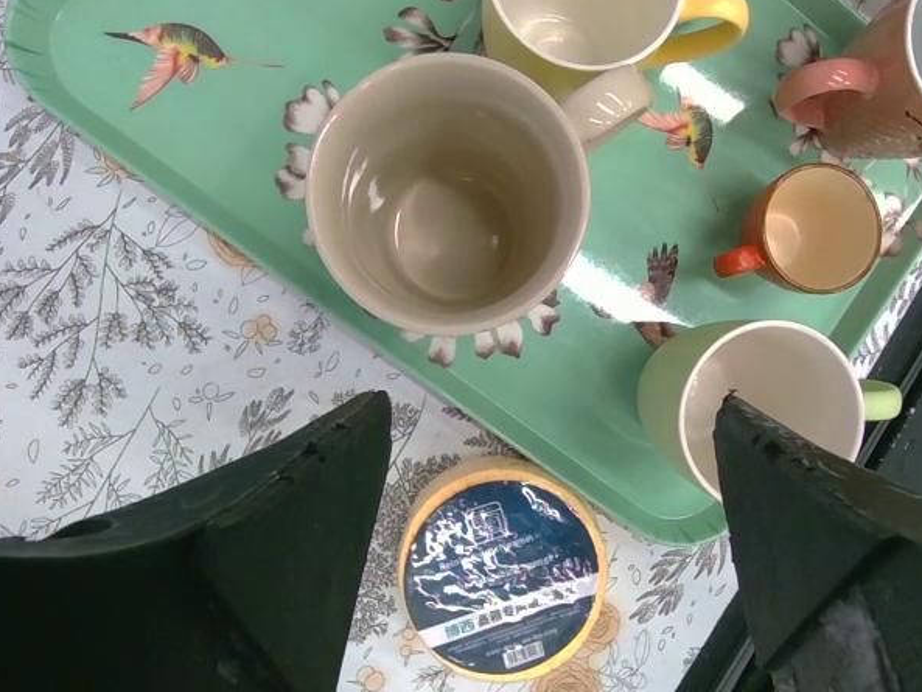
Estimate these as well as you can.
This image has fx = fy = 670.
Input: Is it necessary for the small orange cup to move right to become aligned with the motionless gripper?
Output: no
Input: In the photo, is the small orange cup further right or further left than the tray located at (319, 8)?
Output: right
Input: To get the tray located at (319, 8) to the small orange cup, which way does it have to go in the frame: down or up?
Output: down
